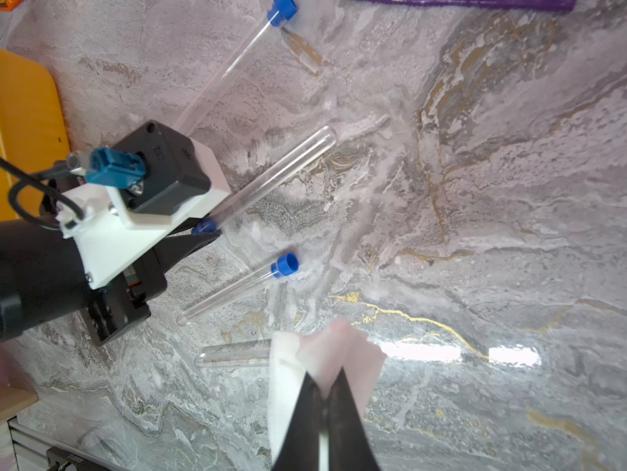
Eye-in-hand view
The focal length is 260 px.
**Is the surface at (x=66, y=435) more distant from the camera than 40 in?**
no

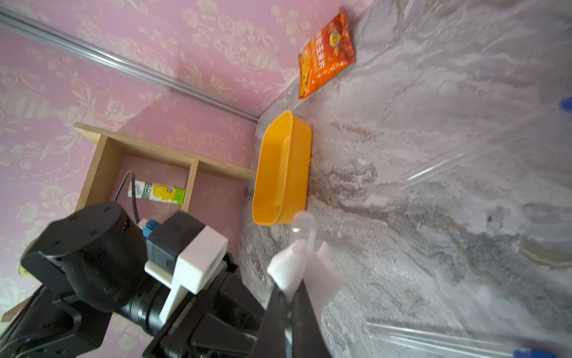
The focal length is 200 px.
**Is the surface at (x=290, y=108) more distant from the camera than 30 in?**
no

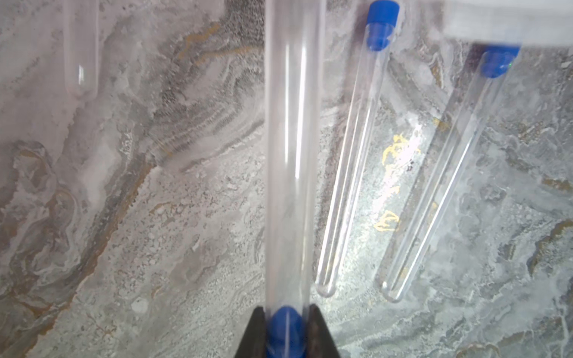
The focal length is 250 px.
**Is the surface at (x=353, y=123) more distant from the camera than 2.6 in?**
yes

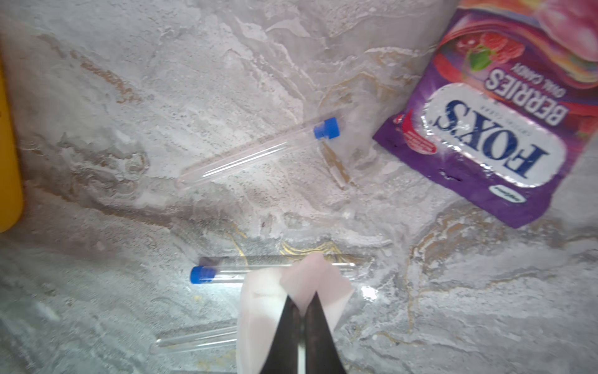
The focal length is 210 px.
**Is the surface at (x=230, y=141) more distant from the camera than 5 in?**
yes

